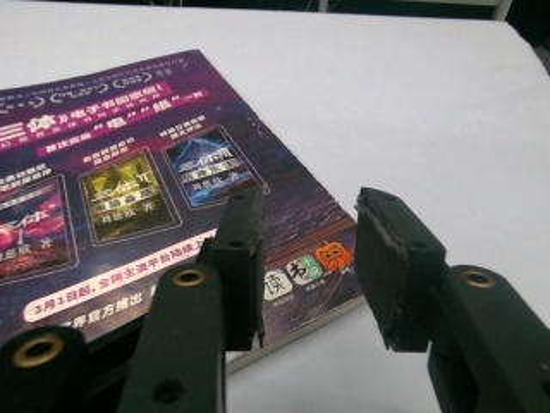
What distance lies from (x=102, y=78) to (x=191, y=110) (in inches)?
3.76

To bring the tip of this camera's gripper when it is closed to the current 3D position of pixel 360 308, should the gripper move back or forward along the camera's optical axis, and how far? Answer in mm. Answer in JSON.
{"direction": "forward", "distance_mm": 43}

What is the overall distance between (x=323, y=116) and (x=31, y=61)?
272mm

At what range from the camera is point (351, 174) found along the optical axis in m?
0.215

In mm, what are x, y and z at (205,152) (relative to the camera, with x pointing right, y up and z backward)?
(-41, 32, -221)

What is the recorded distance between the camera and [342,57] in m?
0.321

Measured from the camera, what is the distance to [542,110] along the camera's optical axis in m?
0.255

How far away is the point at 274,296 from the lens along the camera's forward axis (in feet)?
0.496

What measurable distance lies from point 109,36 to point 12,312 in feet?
1.009

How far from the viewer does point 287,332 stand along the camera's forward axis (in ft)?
0.461

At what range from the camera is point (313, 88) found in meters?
0.285

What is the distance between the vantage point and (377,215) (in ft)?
0.304

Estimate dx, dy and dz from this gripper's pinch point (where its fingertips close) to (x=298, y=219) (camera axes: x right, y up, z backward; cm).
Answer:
(0.1, 0.0, -6.8)

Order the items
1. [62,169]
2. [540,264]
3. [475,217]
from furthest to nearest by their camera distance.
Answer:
1. [62,169]
2. [475,217]
3. [540,264]

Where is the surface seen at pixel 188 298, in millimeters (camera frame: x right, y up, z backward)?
(-15, -16, -66)

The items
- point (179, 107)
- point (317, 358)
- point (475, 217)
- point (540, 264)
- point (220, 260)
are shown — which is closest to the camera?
point (220, 260)

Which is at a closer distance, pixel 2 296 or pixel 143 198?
pixel 2 296

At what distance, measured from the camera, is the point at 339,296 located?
15.0 centimetres

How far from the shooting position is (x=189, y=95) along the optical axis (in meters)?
0.268

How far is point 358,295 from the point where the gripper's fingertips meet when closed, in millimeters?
53

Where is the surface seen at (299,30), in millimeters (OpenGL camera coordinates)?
(25, 174, -367)

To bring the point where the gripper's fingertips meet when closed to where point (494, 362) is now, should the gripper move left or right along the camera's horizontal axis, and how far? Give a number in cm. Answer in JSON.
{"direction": "right", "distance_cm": 2.0}

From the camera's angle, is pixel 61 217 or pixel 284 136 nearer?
pixel 61 217

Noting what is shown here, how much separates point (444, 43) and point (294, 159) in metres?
0.224

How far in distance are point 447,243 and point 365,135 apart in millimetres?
94

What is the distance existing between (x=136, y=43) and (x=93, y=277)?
27.1 cm
